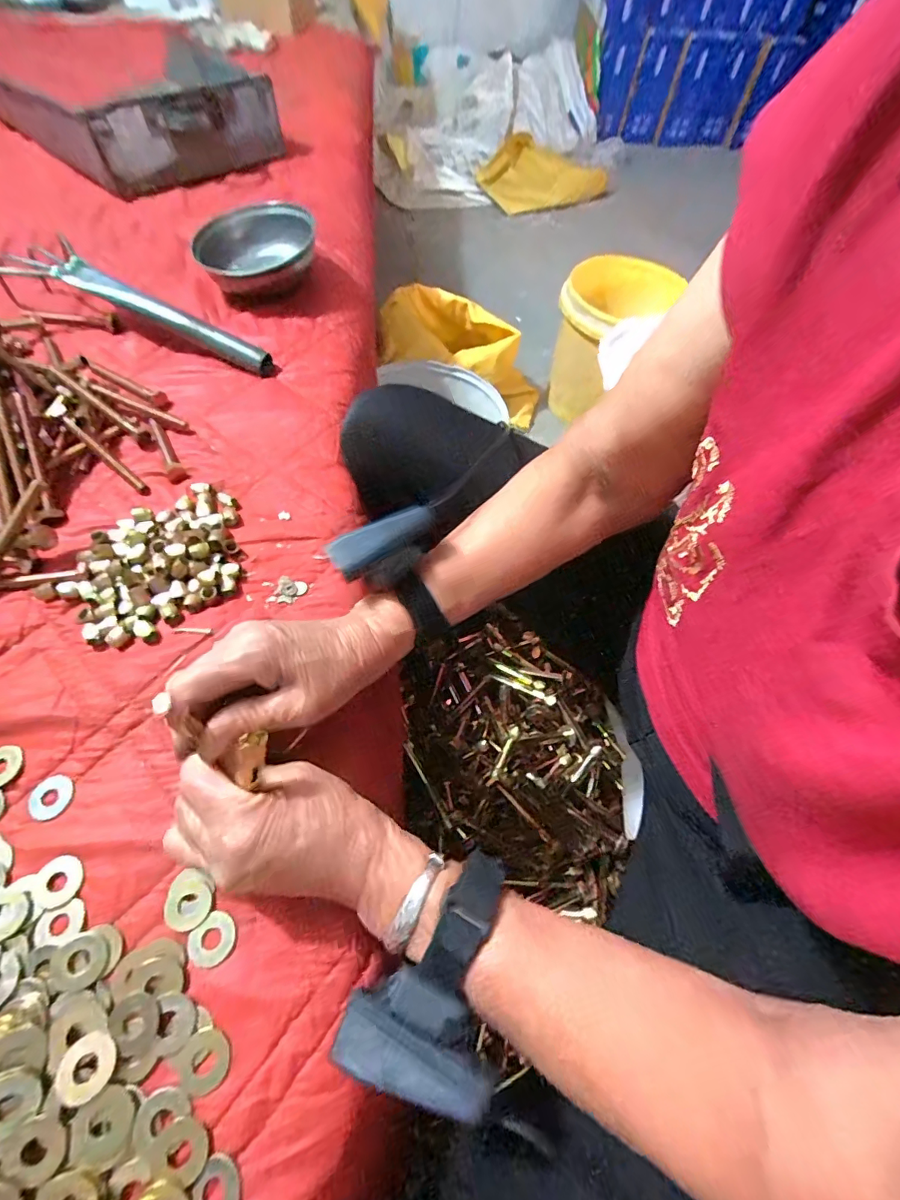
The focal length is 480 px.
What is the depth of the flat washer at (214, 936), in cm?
25.9
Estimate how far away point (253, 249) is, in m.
0.525
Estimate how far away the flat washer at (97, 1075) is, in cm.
22.6
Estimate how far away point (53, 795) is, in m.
0.285
